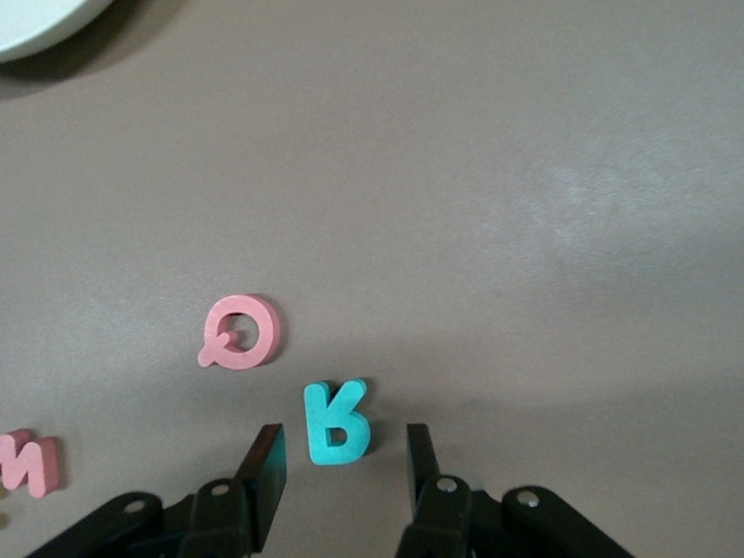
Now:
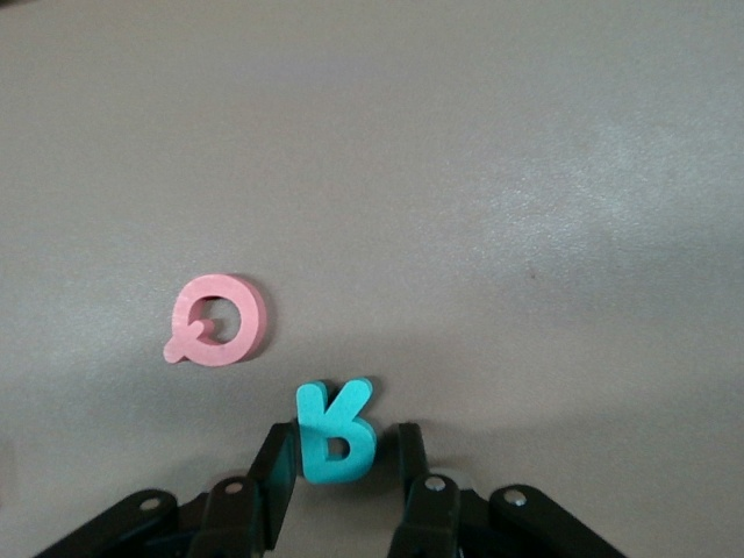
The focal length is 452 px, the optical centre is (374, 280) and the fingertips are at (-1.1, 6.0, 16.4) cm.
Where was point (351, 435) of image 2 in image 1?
[348, 426]
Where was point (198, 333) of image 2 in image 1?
[225, 342]
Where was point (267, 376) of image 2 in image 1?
[281, 377]
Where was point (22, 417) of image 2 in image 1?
[86, 410]
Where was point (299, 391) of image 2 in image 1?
[306, 389]
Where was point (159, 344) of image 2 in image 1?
[194, 351]
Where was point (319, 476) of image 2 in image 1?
[322, 458]
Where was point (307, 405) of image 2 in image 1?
[312, 401]
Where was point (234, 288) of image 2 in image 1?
[253, 306]
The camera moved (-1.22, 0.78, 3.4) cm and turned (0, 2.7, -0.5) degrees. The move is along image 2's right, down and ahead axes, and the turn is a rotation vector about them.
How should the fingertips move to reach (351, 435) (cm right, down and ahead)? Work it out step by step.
Same point in image 1: (348, 426)
Lens distortion: small
Without the rotation = (348, 426) rotated by (0, -2.7, 0.5) degrees = (325, 426)
Parallax in x = 325 − 351 = -26 px
Pixels from centre = 325 − 374 = -49 px
Depth = (focal length × move right − pixels from centre × move ahead) / parallax = (452 × (-1.22) − (-49) × 3.4) / (-26) = (-551.44 − (-166.6)) / (-26) = -384.84 / (-26) = 14.8 cm
Right of the camera = (x − centre x) × depth / focal length = (351 − 374) × 14.8 / 452 = -0.8 cm
Down from the camera = (y − centre y) × depth / focal length = (435 − 280) × 14.8 / 452 = 5.1 cm
From the fingertips = (right, down, depth) − fingertips = (-0.8, 5.1, 14.8) − (-1.1, 6.0, 16.4) = (0.3, -0.9, -1.6) cm
Would the fingertips close on that exact spot? maybe
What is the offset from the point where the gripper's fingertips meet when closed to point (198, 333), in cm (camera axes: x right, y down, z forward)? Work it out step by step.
Same point in image 1: (225, 342)
Lens distortion: small
Without the rotation = (225, 342) rotated by (0, -2.7, 0.5) degrees = (200, 342)
Parallax in y = 342 − 333 = 9 px, too small to triangulate
Depth by eye ≈ 15.7 cm
Right of the camera = (x − centre x) × depth / focal length = (198 − 374) × 15.7 / 452 = -6.1 cm
Down from the camera = (y − centre y) × depth / focal length = (333 − 280) × 15.7 / 452 = 1.8 cm
From the fingertips = (right, down, depth) − fingertips = (-6.1, 1.8, 15.7) − (-1.1, 6.0, 16.4) = (-5.0, -4.2, -0.7) cm
Would the fingertips close on that exact spot? no
